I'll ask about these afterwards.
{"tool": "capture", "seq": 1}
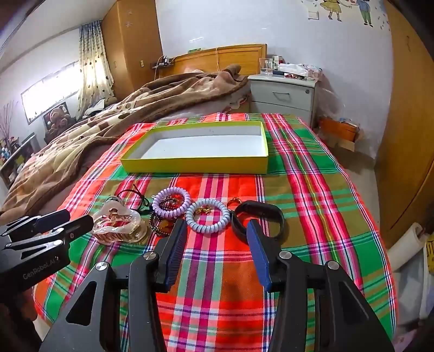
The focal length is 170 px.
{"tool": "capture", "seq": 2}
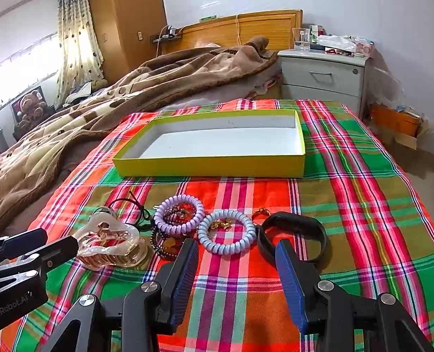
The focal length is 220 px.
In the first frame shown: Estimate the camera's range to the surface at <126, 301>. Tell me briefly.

Approximately 4.8 in.

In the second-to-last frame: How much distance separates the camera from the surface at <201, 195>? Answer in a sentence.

The camera is 9.6 in from the surface at <201, 195>.

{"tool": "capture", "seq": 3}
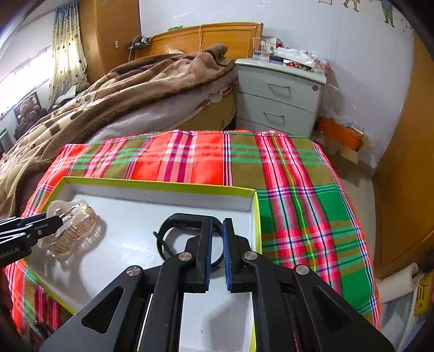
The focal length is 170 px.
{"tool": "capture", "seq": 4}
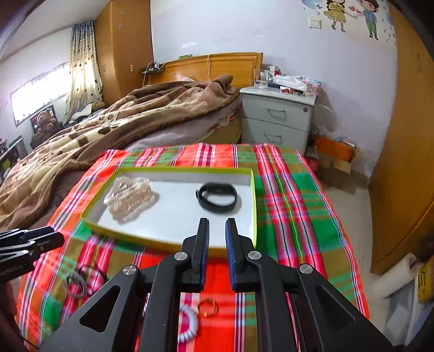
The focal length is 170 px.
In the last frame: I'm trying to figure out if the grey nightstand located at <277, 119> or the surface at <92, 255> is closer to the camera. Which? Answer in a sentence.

The surface at <92, 255> is in front.

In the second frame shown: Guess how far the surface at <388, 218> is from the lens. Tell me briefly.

Somewhere near 7.0 in.

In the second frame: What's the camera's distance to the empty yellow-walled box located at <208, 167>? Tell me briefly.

Somewhere near 10.7 in.

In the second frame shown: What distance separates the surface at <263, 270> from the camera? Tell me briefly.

Depth: 6.6 in.

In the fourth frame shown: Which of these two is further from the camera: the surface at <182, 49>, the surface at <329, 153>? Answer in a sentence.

My answer is the surface at <182, 49>.

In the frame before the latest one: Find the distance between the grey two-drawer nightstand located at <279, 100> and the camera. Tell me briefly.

About 24.6 in.

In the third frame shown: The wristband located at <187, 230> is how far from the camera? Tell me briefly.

6.2 in or so.

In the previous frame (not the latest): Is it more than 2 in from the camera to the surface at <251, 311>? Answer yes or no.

Yes

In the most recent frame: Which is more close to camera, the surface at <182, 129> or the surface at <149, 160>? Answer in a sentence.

The surface at <149, 160> sits closer.

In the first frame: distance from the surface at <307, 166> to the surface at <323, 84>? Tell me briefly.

Just about 46.0 in.

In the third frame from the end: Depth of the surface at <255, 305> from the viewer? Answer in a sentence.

It's roughly 5.6 in from the lens.

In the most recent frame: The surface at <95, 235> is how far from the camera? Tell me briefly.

About 8.6 in from the camera.

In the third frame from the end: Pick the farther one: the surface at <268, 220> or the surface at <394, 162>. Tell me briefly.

Looks like the surface at <394, 162>.

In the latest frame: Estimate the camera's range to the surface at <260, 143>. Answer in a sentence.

That's 36.0 in.

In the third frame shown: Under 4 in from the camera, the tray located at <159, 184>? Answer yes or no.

No

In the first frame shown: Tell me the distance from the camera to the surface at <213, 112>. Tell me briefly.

Around 30.8 in.

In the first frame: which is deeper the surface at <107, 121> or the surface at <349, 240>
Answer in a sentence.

The surface at <107, 121> is more distant.

